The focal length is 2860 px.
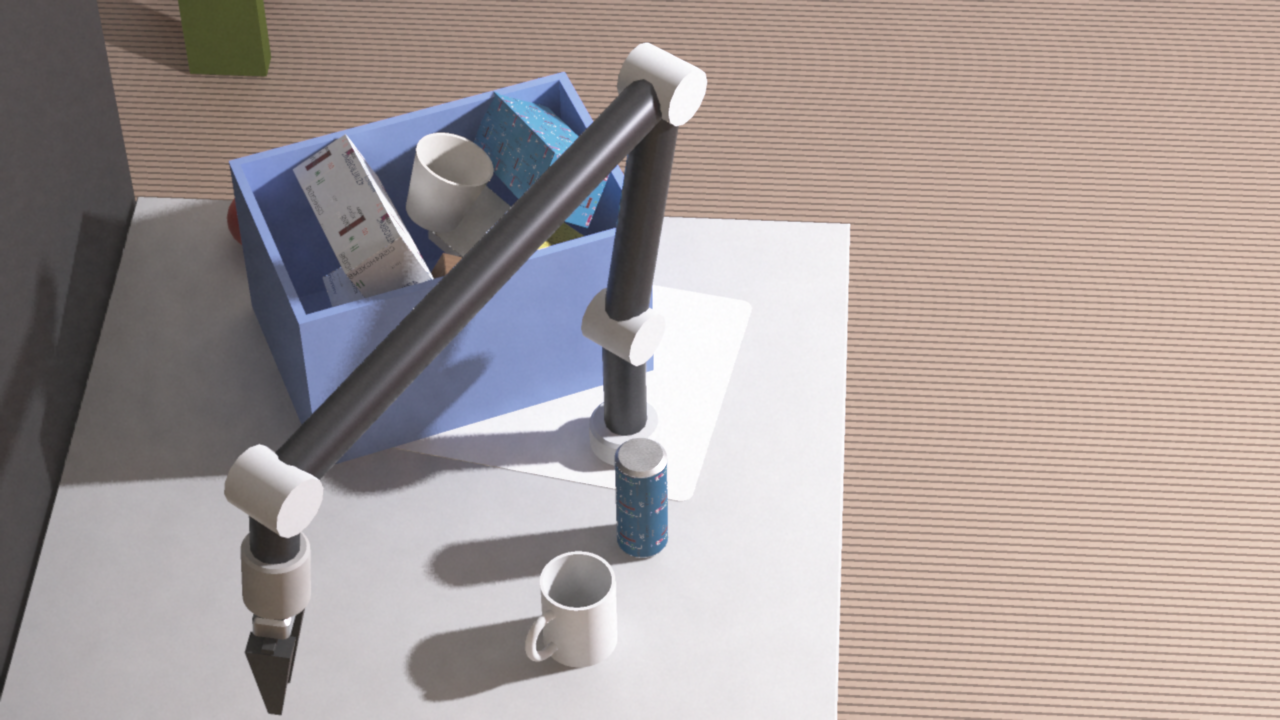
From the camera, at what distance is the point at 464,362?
117.97 inches

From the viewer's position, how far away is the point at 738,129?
4.358 metres

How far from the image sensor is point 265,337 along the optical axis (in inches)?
124.24

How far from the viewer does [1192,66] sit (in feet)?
14.580

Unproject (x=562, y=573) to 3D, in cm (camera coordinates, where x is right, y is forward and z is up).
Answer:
(-7.7, 284.2, -21.2)

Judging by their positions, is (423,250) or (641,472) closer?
(641,472)

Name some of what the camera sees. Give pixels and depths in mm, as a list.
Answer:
- cup [446, 181]: 2986 mm
- box [360, 220]: 2941 mm

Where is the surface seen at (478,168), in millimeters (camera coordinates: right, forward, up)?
(-172, 3051, 204)

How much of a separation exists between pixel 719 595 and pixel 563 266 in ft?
1.229

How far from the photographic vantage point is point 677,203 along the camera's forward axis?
4247mm

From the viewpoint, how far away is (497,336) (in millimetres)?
2988

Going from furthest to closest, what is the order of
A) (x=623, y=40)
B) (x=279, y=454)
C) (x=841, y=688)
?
1. (x=623, y=40)
2. (x=841, y=688)
3. (x=279, y=454)

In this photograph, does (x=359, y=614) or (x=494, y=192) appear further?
(x=494, y=192)

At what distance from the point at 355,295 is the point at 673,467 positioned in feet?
1.256

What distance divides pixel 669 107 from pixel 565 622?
51.2 cm

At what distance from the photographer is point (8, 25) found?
2.785 meters

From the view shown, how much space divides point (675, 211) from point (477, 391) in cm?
124.7

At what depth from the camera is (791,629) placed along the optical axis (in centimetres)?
287.3
